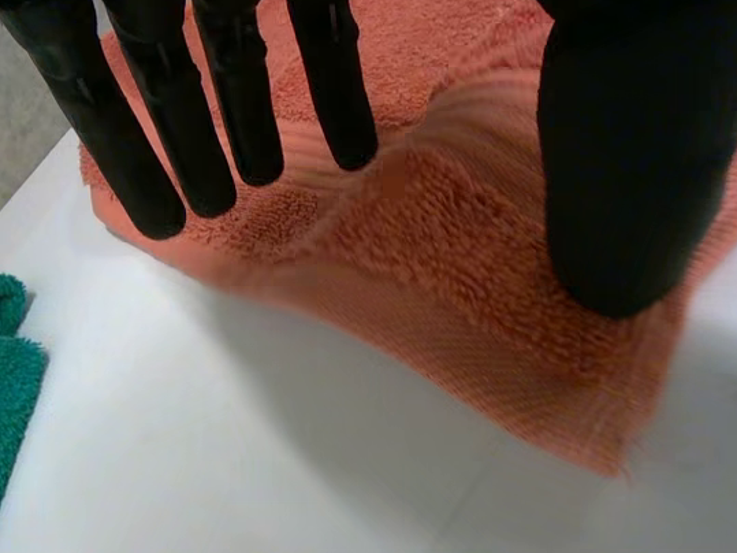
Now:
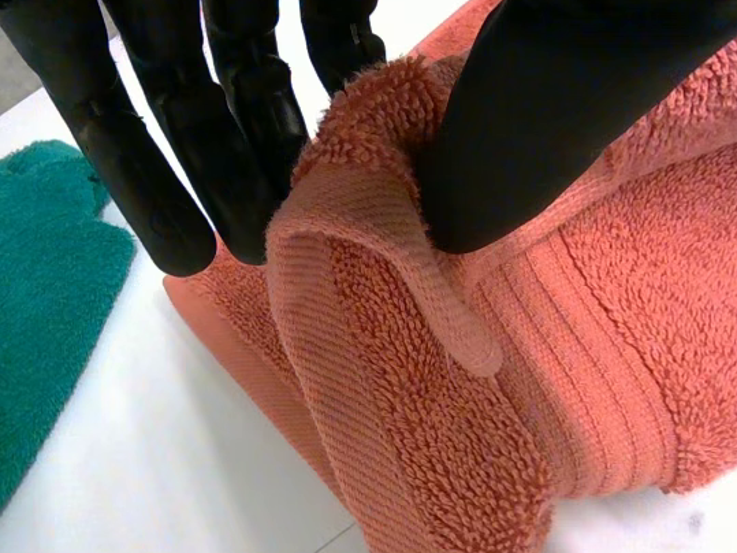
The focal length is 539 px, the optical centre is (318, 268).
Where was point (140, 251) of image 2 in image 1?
[50, 358]
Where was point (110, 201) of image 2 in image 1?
[24, 318]
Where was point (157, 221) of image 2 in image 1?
moved
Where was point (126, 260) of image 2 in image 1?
[32, 375]
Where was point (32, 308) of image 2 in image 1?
out of view
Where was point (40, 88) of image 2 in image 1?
out of view
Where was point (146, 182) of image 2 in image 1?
moved
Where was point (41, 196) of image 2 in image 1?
out of view
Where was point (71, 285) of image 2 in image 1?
out of view
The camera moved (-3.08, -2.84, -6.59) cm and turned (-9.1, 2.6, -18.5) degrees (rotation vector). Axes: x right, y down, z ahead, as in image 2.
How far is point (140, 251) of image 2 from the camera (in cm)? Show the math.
In image 1: (50, 358)
Lens distortion: small
With the camera's turn undone = (50, 358) rotated by (9.1, -2.6, 18.5) degrees = (18, 179)
Disparity in x = 18 - 140 = -122 px
Pixels from centre = 18 - 318 = -300 px
Depth = (focal length * move right - pixels from centre * move ahead) / disparity = (539 * (-3.08) - (-300) * (-6.59)) / (-122) = (-1660.12 - 1977) / (-122) = -3637.12 / (-122) = 29.8 cm
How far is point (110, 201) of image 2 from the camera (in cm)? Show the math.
In image 1: (24, 318)
Lens distortion: small
With the camera's turn undone = (24, 318) rotated by (9.1, -2.6, 18.5) degrees = (1, 130)
Disparity in x = 1 - 110 = -109 px
Pixels from centre = 1 - 318 = -317 px
Depth = (focal length * move right - pixels from centre * move ahead) / disparity = (539 * (-3.08) - (-317) * (-6.59)) / (-109) = (-1660.12 - 2089.03) / (-109) = -3749.15 / (-109) = 34.4 cm
